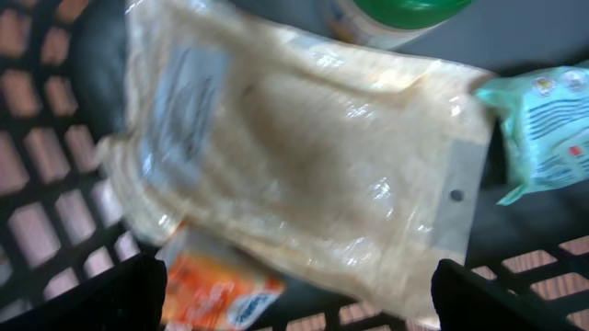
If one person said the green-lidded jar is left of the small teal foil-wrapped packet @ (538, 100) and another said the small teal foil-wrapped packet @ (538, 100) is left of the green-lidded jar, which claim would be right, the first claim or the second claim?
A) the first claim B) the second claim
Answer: A) the first claim
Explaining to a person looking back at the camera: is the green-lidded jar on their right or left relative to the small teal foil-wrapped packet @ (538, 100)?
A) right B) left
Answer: A) right
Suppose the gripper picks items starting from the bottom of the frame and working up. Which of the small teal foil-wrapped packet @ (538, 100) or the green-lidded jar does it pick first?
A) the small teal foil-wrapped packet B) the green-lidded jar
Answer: A) the small teal foil-wrapped packet
